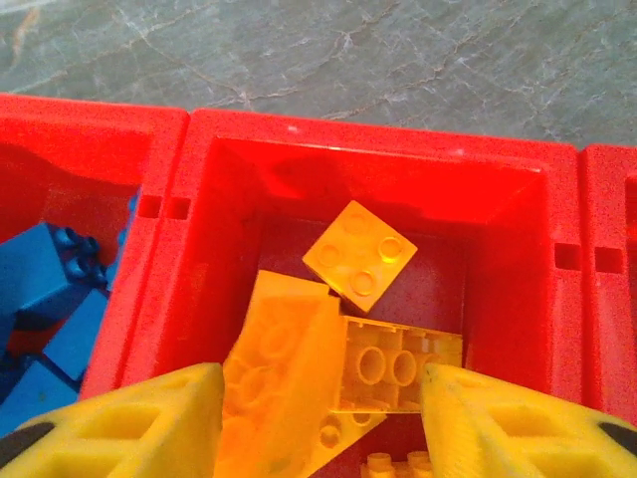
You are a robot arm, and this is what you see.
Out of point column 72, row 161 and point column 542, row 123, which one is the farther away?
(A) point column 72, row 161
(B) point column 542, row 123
(B)
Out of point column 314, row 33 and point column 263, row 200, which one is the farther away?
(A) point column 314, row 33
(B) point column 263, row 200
(A)
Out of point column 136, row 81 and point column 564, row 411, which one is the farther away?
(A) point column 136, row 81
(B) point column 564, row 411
(A)
